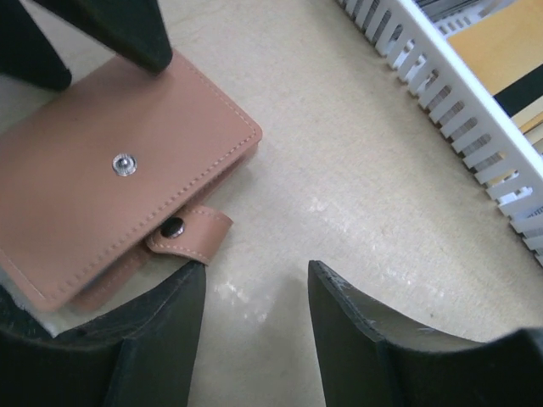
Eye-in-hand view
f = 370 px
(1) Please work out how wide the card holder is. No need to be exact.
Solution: ~4 inches
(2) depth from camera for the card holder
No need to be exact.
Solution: ~5 inches
